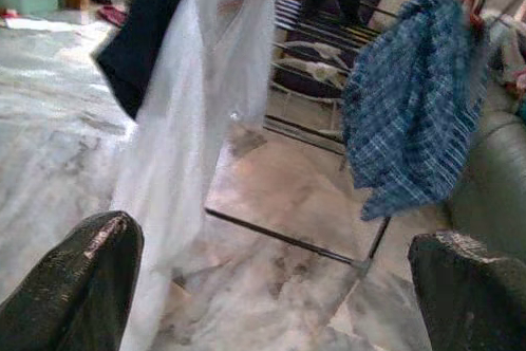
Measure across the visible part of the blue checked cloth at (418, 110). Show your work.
True span ≈ 19.6 cm
Opposite edges: (344, 91), (475, 126)
Span in the image = √((475 − 344)² + (126 − 91)²) = 136 px
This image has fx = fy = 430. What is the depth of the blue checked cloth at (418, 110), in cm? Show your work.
Depth = focal length × true span ÷ span in the image = 430 × 19.6 ÷ 136 = 62.0 cm
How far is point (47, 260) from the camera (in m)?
0.073
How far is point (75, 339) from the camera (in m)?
0.064
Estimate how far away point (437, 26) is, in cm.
53.5
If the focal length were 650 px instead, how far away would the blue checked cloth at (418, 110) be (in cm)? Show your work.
Depth = focal length × true span ÷ span in the image = 650 × 19.6 ÷ 136 = 93.7 cm
